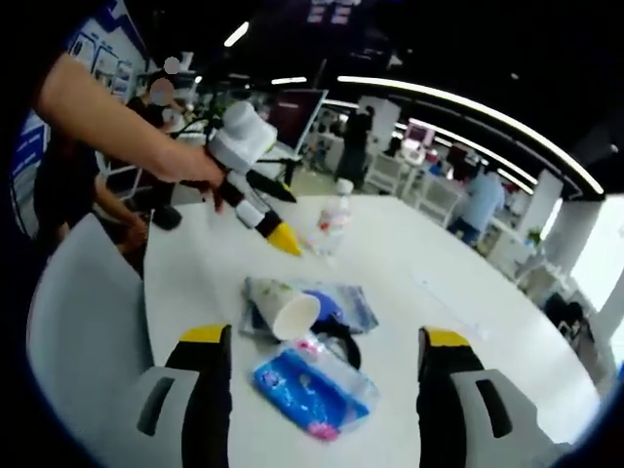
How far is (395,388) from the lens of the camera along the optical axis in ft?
0.78

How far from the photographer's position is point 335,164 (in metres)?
4.06

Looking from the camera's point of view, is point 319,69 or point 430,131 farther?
point 430,131

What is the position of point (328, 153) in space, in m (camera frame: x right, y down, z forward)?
(0.136, -1.779, 4.159)

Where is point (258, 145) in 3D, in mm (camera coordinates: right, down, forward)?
(-73, -106, 216)

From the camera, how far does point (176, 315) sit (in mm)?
243

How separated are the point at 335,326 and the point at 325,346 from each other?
1.81 inches

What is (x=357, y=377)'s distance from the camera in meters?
0.20

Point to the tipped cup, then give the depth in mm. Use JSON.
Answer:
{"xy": [283, 307], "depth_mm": 234}

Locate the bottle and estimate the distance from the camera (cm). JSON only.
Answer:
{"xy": [331, 219], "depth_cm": 42.8}

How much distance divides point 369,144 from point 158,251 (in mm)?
3599

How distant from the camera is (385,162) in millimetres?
2816

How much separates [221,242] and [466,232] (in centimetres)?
278.9

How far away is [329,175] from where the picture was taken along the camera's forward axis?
4074 mm

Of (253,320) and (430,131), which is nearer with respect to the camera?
(253,320)

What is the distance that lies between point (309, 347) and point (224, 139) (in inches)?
11.00

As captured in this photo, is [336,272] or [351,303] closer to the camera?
[351,303]

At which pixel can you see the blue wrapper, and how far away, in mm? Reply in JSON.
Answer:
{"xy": [312, 384], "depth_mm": 201}

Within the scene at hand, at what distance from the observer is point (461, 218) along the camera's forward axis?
225.1cm

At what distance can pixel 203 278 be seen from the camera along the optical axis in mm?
322
